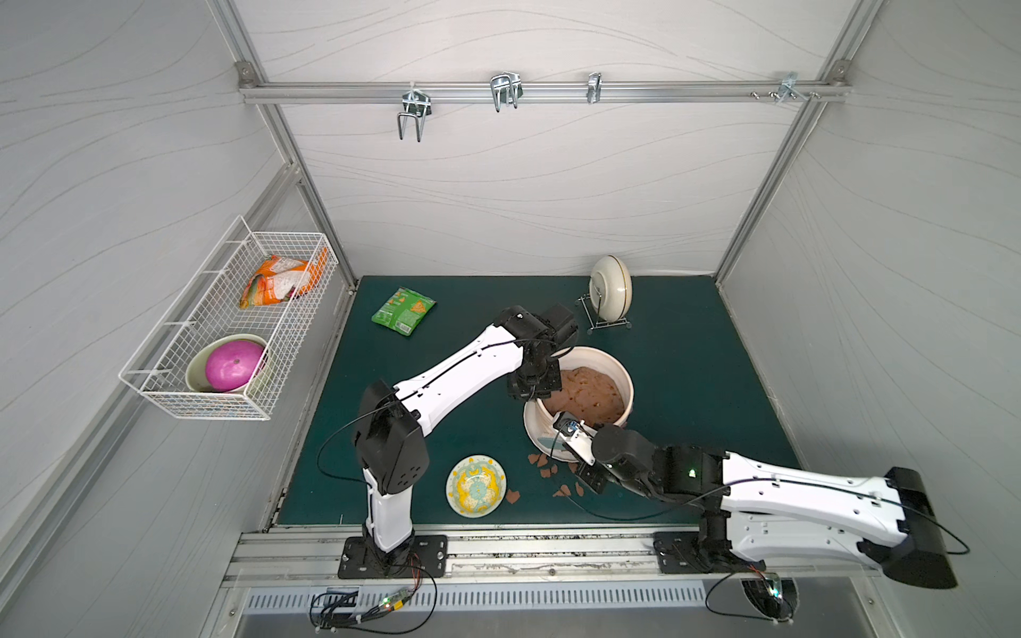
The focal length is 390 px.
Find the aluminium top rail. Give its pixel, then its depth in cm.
(390, 94), 79.4 cm
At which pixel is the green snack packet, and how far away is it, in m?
(403, 312), 1.114 m
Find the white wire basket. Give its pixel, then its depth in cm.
(229, 350), 59.3 cm
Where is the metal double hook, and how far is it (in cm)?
(415, 102), 79.6 cm
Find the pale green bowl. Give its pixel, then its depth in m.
(197, 378), 0.584 m
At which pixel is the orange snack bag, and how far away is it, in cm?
(280, 279), 72.6 cm
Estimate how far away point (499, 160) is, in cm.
95.4
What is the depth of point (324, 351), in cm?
111.3
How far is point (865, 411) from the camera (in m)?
0.758
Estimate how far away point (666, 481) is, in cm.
53.2
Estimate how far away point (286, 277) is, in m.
0.727
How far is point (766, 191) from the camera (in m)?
1.012
